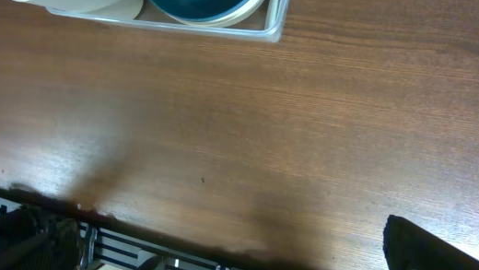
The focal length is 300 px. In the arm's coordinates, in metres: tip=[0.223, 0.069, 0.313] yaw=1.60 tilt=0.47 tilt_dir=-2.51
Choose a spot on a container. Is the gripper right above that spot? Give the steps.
Container: pixel (251, 31)
Spot straight below the gripper: (292, 141)
Error right in the image ≈ -0.037 m
Error up in the image ≈ 0.123 m
Image right, in the arm's axes = (cos(yaw), sin(yaw)) = (cos(1.60), sin(1.60)) = (-0.029, 1.000)
Image up, in the arm's axes = (-sin(yaw), cos(yaw)) = (-1.000, -0.029)
Move = error right × image right + error up × image up = -0.037 × (-0.029, 1.000) + 0.123 × (-1.000, -0.029) = (-0.122, -0.041) m
New position = tip + move = (0.223, 0.069) + (-0.122, -0.041) = (0.101, 0.028) m
Length of the move = √((-0.122)² + (-0.041)²) = 0.129 m
Lined up (within 0.02 m)? 0.129 ≥ 0.02, so no
